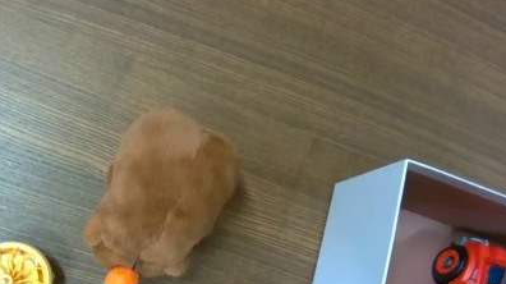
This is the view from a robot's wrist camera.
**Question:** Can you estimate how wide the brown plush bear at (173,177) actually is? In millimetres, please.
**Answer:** approx. 74 mm

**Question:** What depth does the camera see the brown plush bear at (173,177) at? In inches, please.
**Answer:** approx. 9.3 in

